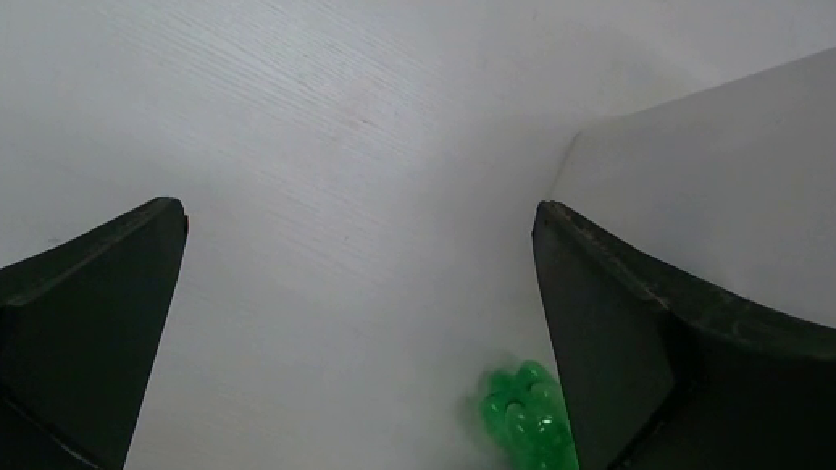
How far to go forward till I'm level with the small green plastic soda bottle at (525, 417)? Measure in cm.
5.1 cm
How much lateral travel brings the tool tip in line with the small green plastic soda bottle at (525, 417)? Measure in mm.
109 mm right
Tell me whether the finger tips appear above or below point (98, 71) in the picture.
below
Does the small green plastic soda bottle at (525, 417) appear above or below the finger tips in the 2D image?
below
